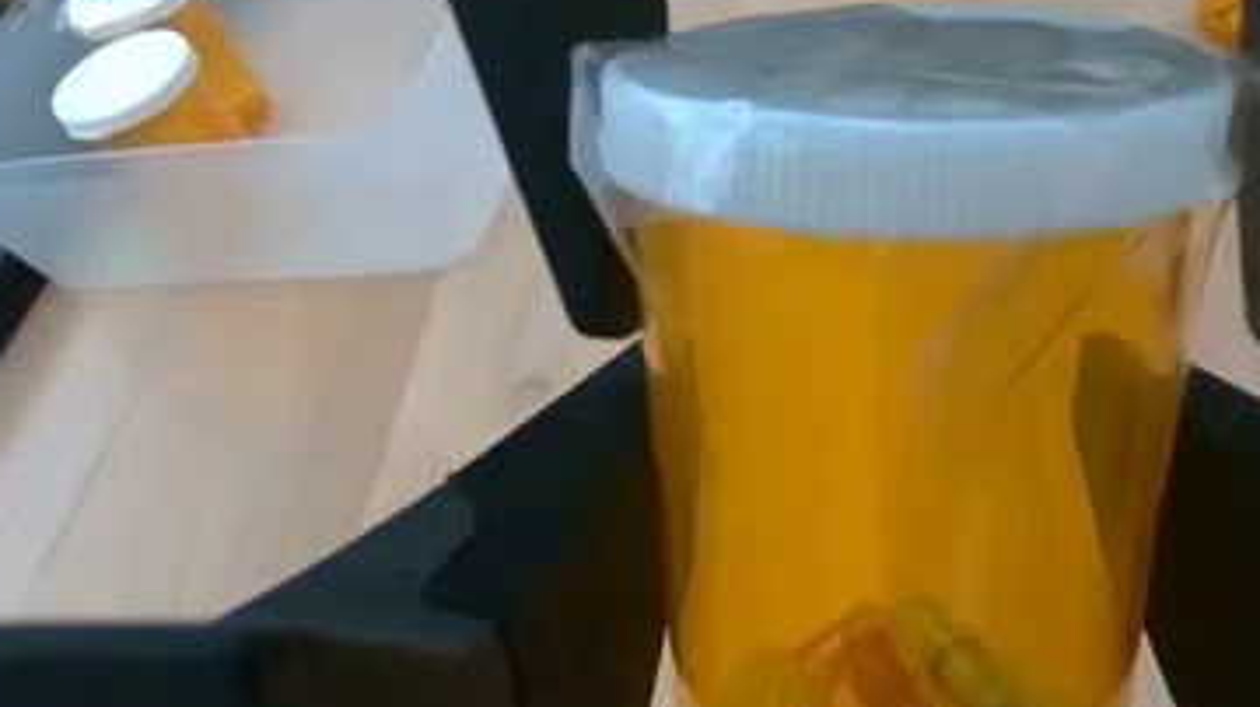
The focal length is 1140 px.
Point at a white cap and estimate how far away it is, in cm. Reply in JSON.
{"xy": [134, 75], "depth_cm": 35.6}
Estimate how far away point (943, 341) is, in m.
0.07
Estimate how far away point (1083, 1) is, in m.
0.39
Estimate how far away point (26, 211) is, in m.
0.35
